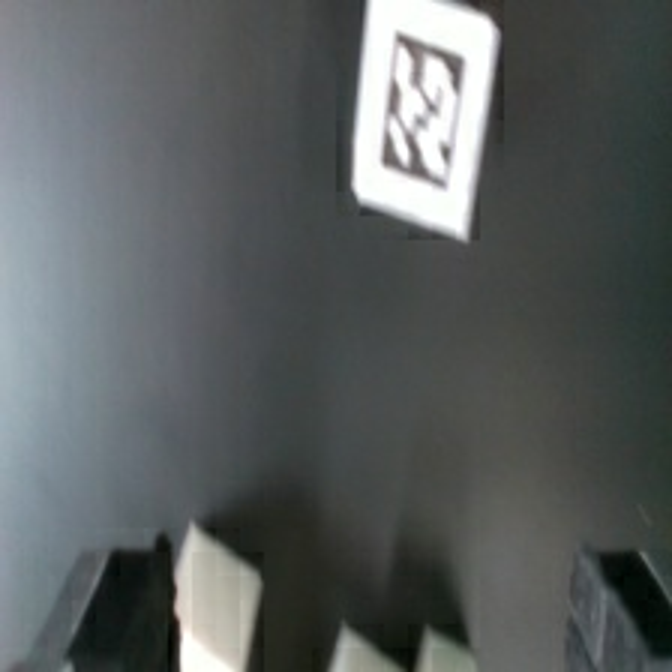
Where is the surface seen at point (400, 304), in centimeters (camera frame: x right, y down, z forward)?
(2.1, -0.5, 16.9)

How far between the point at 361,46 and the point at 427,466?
9.1 cm

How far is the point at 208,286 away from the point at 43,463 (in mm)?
83

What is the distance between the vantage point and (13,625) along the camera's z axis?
0.689 feet

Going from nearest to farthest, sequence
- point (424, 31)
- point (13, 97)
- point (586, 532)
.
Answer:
point (424, 31) < point (13, 97) < point (586, 532)

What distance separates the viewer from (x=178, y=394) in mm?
180

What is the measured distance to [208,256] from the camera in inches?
6.57

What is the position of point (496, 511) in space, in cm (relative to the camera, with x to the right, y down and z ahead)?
(6.1, 4.0, 18.7)

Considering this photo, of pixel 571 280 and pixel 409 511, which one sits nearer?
pixel 571 280

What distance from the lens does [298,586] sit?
0.652 feet

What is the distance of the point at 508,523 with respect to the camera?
0.188 metres

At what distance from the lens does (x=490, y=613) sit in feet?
0.651

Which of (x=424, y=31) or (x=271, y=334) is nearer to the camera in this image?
(x=424, y=31)

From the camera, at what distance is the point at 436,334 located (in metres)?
0.171

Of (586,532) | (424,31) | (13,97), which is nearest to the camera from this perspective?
(424,31)

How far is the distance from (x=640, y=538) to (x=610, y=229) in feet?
0.248

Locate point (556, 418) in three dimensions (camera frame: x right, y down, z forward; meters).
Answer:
(0.080, 0.018, 0.177)

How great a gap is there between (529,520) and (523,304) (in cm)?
5.2

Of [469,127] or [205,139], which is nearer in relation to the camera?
[469,127]

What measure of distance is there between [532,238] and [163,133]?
0.412 ft

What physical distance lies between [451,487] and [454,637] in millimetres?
42

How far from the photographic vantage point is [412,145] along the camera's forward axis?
0.415 ft

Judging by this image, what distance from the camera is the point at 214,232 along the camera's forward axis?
165 mm
